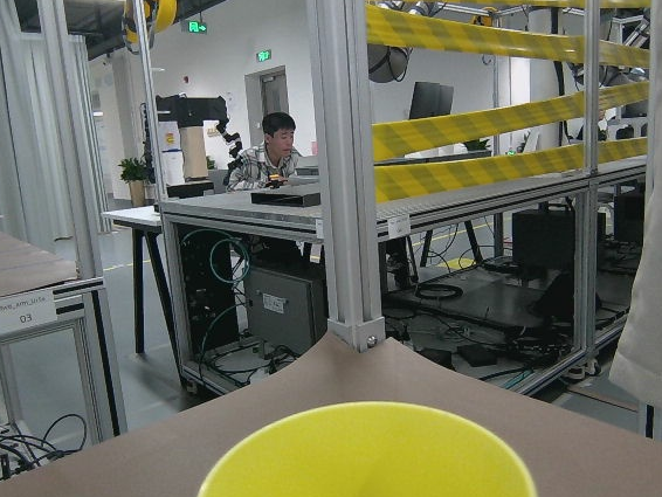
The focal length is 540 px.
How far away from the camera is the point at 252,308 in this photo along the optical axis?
2.268 meters

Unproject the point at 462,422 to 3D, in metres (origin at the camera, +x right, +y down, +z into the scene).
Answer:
(0.053, 0.070, 0.219)

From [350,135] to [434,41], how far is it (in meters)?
1.152

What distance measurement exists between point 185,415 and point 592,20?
2049mm

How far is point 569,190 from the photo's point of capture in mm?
1898

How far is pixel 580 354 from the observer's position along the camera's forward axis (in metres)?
2.091

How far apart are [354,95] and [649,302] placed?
61.5cm

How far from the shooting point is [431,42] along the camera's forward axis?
55.41 inches

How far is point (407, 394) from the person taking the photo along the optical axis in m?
0.367

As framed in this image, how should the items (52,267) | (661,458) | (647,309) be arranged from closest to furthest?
(661,458)
(647,309)
(52,267)

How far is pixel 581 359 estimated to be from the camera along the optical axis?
6.846 ft

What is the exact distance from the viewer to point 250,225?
65.49 inches

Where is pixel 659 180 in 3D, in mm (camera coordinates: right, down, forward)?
(456, -94, 747)

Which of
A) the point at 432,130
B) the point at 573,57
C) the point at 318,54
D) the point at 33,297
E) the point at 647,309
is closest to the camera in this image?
the point at 318,54

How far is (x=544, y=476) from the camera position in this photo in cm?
27.3

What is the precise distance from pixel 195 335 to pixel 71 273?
1449mm

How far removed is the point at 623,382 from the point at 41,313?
90.3 centimetres

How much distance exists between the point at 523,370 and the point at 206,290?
1.318 meters

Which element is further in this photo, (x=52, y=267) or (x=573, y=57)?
(x=573, y=57)

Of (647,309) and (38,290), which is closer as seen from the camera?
(647,309)

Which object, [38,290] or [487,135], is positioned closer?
[38,290]

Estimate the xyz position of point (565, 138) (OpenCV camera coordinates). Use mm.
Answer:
(874, -410, 2010)

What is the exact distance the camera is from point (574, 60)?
6.260 feet
